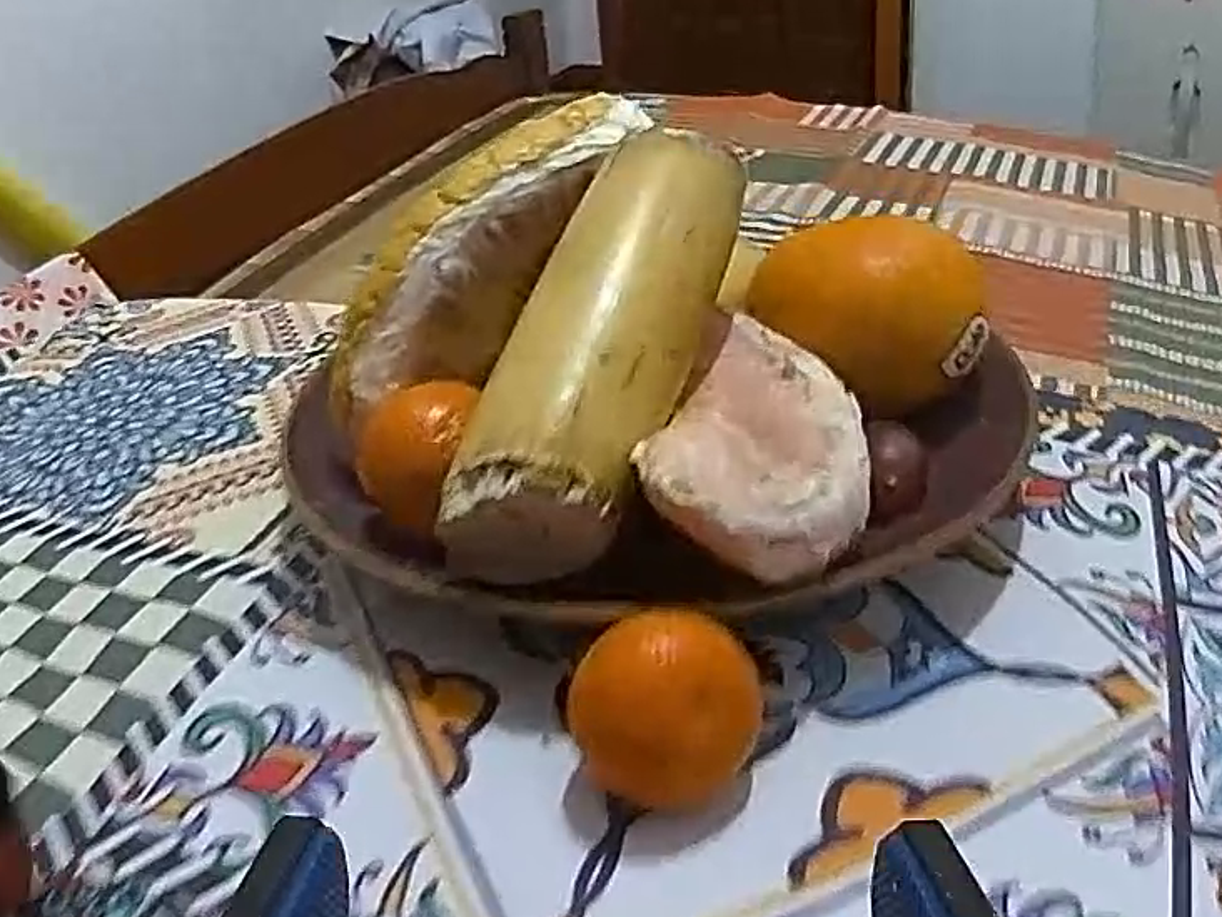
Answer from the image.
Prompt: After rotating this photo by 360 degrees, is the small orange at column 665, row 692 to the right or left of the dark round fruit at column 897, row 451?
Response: left

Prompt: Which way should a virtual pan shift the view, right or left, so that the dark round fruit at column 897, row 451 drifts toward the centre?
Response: right

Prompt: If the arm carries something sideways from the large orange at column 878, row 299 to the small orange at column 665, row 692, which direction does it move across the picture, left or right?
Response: left

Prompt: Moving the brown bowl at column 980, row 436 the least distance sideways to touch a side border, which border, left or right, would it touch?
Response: right

